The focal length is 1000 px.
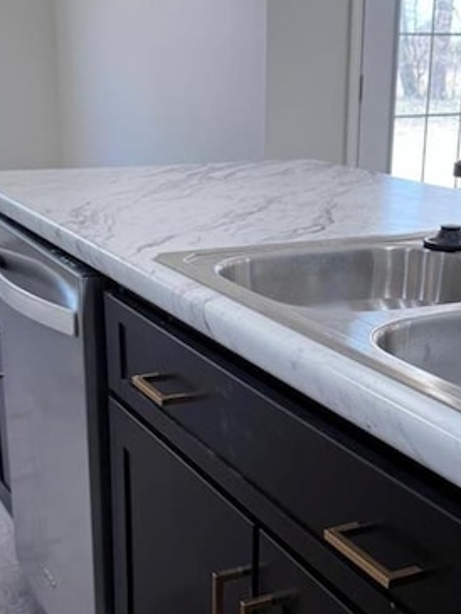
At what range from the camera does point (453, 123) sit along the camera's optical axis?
179 inches

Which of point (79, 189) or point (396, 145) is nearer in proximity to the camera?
point (79, 189)

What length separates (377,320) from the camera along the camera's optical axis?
1.18 metres

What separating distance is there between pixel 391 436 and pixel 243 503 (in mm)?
383

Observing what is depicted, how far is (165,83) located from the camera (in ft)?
16.4

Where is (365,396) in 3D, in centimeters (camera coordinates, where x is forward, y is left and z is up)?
(91, -12, -8)

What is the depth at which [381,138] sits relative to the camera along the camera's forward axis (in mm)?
4377

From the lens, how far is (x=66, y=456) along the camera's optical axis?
181cm

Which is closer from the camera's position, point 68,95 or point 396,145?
point 396,145

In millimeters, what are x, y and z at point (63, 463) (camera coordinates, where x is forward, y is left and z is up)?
(1836, 309, -290)

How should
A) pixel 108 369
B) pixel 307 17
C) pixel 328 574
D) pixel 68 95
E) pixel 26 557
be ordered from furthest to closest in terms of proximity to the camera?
pixel 68 95
pixel 307 17
pixel 26 557
pixel 108 369
pixel 328 574

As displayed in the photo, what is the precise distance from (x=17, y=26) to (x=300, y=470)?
5.96m

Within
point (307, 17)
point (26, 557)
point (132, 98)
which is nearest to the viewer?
point (26, 557)

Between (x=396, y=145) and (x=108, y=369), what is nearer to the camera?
(x=108, y=369)

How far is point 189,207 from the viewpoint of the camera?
6.41 ft

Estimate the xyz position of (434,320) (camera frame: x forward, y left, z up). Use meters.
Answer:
(1.18, -0.24, -0.02)

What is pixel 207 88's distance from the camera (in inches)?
181

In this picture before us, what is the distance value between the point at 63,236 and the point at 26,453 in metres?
0.58

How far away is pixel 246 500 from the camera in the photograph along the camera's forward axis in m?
1.20

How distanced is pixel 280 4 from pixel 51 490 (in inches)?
105

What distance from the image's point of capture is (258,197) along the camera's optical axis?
2.13m

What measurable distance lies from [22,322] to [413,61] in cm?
290

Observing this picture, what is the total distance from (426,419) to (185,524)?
638mm
